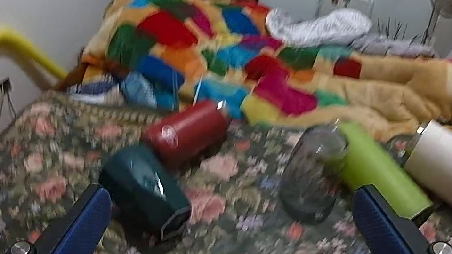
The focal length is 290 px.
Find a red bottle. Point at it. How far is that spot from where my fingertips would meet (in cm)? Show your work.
Where the fingertips would meet: pixel (231, 180), depth: about 13.1 cm
Red bottle: pixel (180, 136), depth: about 33.6 cm
Forward = object depth - fingertip depth = 33.6 - 13.1 = 20.5 cm
Right of the fingertips: about -6.1 cm
Down from the fingertips: about 0.2 cm
Distance = sqrt(forward^2 + right^2 + down^2) = sqrt(20.5^2 + (-6.1)^2 + 0.2^2) = 21.4 cm
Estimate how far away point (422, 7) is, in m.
1.855
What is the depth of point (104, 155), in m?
0.438
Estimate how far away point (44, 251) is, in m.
0.064
